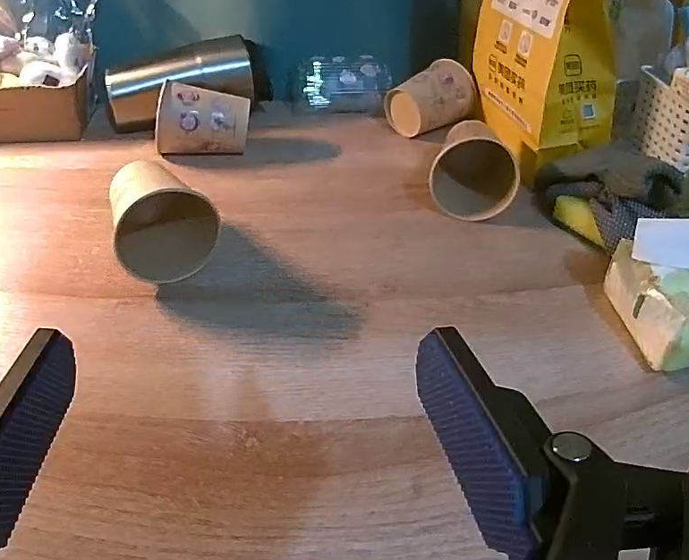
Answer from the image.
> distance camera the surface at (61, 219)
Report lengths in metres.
About 0.408 metres from the camera.
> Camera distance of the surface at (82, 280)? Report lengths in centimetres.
35.8 centimetres from the camera.
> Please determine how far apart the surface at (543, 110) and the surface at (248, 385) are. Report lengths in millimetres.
Somewhere around 334 millimetres.
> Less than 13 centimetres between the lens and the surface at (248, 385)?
no
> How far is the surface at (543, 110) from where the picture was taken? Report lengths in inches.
17.5 inches from the camera.
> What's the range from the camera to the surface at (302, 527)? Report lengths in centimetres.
Around 24.6 centimetres.
